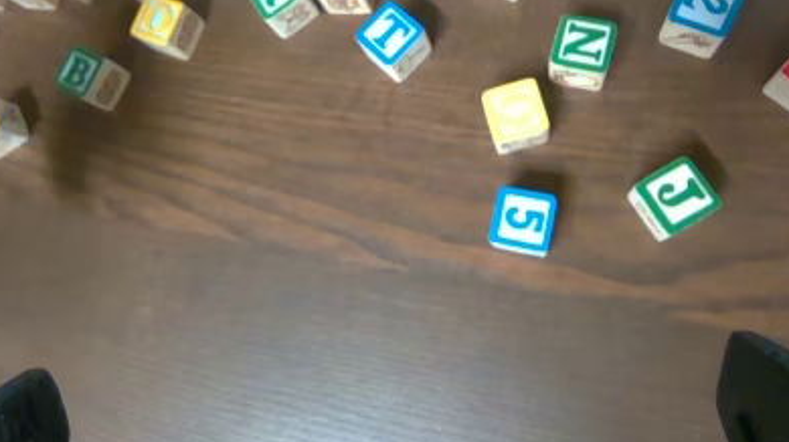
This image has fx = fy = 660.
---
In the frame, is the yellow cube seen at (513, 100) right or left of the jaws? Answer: Right
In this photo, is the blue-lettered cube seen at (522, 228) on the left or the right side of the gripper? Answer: Right
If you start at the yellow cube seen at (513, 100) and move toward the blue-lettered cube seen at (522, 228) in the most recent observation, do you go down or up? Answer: Down
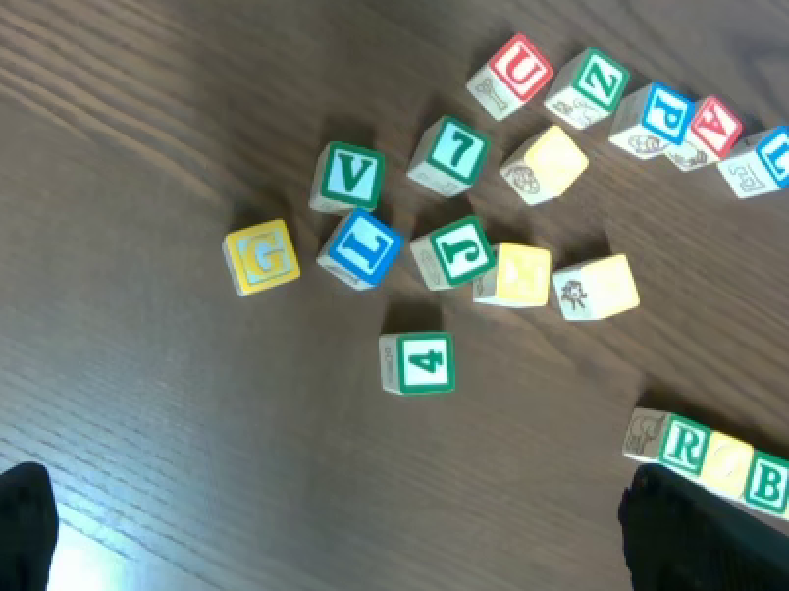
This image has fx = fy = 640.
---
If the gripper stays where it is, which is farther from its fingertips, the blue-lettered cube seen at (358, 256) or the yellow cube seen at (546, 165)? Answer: The yellow cube
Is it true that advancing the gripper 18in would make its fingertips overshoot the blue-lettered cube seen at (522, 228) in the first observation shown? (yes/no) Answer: Yes
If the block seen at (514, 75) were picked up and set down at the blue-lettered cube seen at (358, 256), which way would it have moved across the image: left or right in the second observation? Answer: Left
